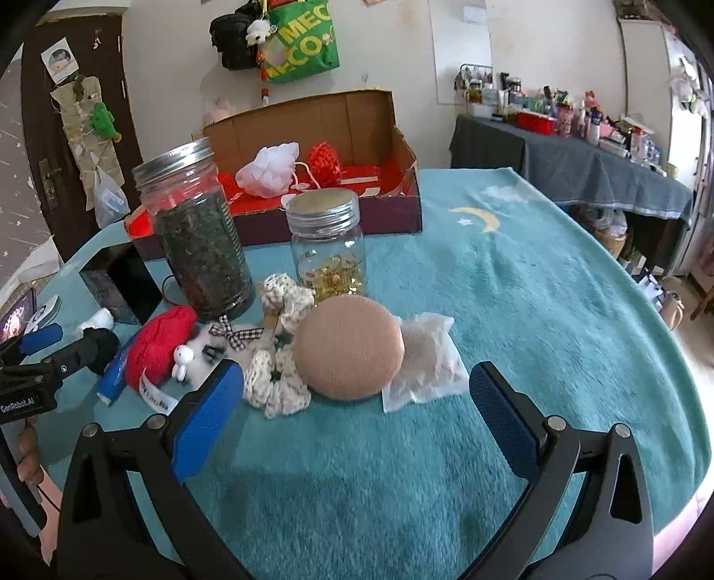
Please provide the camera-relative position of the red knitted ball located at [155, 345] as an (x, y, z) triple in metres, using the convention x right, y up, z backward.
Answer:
-0.125, -0.038, -0.137
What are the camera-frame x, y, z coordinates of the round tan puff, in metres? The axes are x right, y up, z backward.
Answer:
-0.003, -0.031, -0.129
